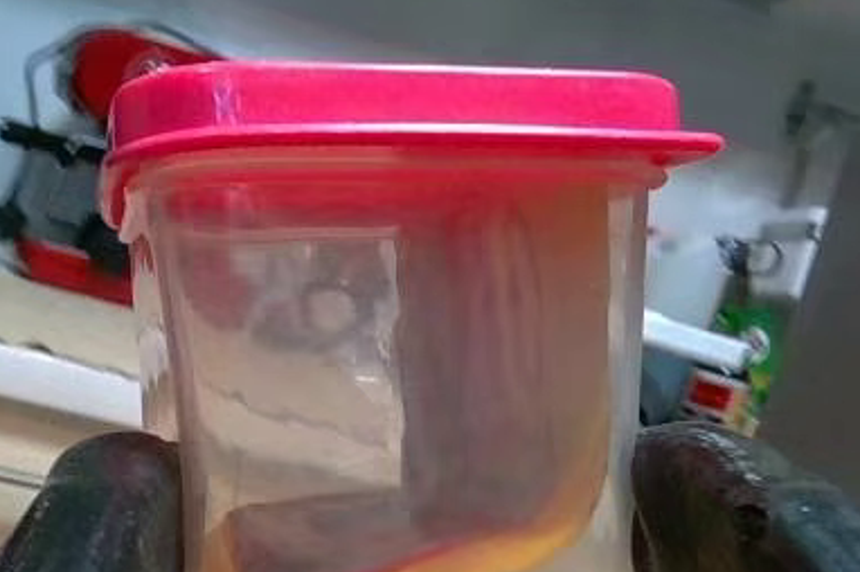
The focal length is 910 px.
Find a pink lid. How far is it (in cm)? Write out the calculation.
Location: (395, 102)
Endpoints: (109, 132), (673, 99)
Span in the image = √((673 - 109)² + (132 - 99)²) = 565 px
Real span ≈ 5.7 cm
Distance = focal length · real span / span in the image = 910 · 5.7 / 565 = 9.2 cm
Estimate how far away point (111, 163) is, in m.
0.089
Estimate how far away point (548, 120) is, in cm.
8.9
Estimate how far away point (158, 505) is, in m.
0.087
